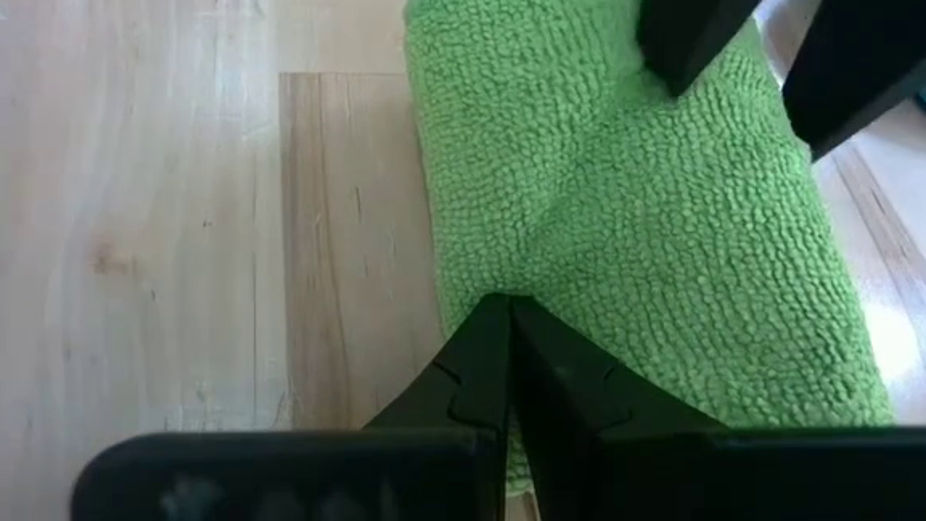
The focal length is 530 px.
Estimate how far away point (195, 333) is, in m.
0.097
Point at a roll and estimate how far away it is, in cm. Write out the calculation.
Position in the image: (682, 248)
Edges: (430, 226), (813, 176)
Apparent size = √((813 - 430)² + (226 - 176)²) = 386 px
Physical size ≈ 7.3 cm
Depth = focal length × physical size / apparent size = 530 × 7.3 / 386 = 10.0 cm
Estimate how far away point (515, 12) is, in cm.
10.4
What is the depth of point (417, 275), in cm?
11.1
